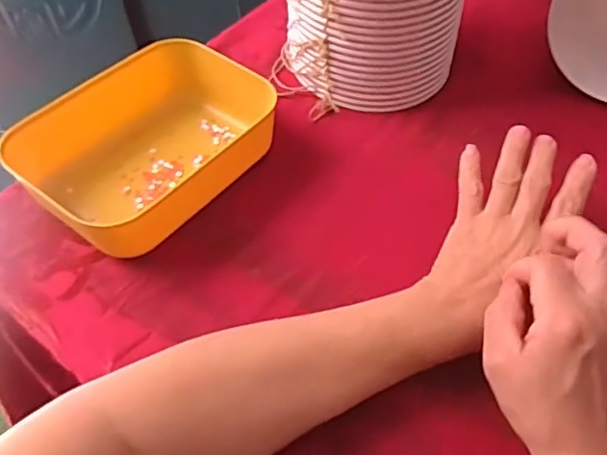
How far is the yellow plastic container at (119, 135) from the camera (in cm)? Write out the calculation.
Edges: (52, 215), (235, 61)
Physical size ~ 19.6 cm
Size in pixels = sqrt((235 - 52)**2 + (215 - 61)**2) = 239 px
Focal length ~ 570 px
Depth = focal length * physical size / size in pixels = 570 * 19.6 / 239 = 46.7 cm
